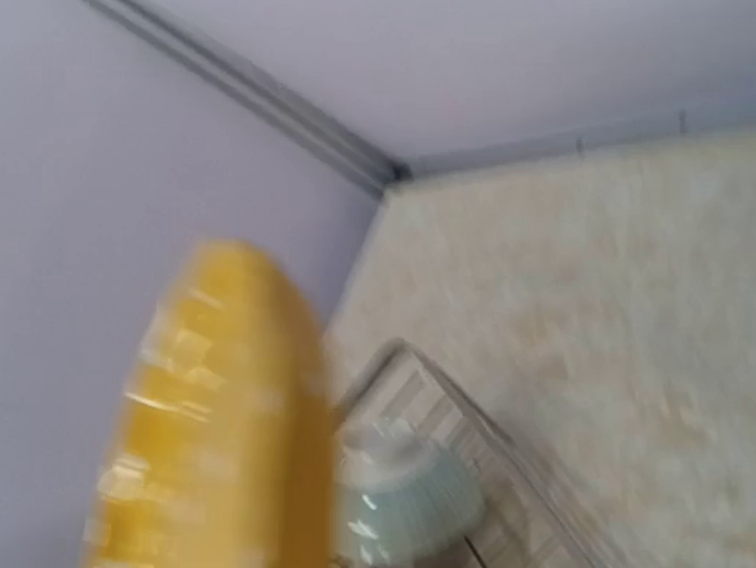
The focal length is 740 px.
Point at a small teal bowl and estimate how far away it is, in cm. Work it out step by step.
Pixel: (407, 500)
Endpoints: (410, 430), (410, 562)
Size in pixels = 562 - 430 = 132 px
Physical size ≈ 8.4 cm
Depth = focal length * physical size / size in pixels = 740 * 8.4 / 132 = 47.1 cm
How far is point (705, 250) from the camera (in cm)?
47.0
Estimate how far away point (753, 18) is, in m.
0.424
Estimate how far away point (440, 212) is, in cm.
75.1
